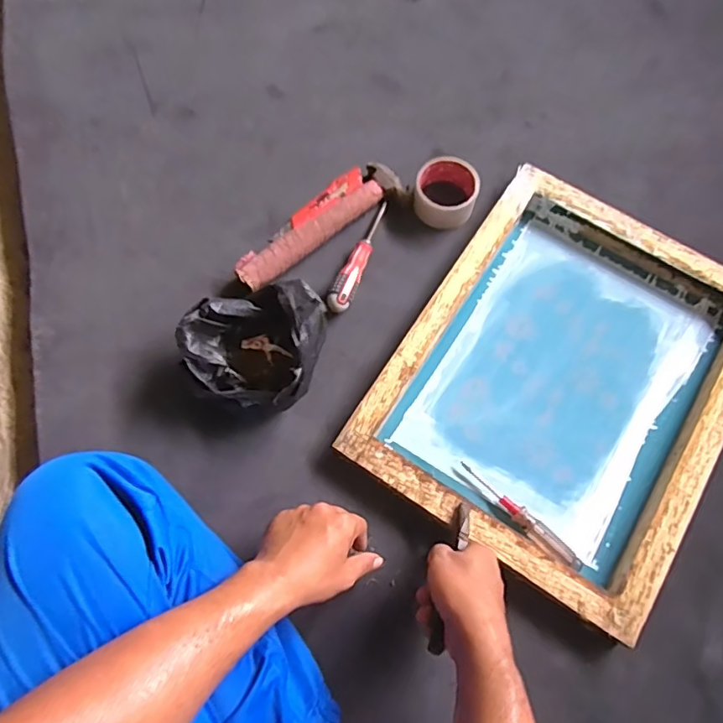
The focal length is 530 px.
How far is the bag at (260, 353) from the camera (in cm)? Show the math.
Edges: (174, 334), (326, 333)
True size ≈ 18.3 cm
Size in the image = √((326 - 174)² + (334 - 333)²) = 152 px
Distance = focal length · true size / size in the image = 530 · 18.3 / 152 = 63.8 cm
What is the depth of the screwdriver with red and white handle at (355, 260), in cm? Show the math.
Edges: (382, 200), (332, 313)
True size ≈ 16.8 cm
Size in the image = √((382 - 332)² + (313 - 200)²) = 124 px
Distance = focal length · true size / size in the image = 530 · 16.8 / 124 = 71.8 cm
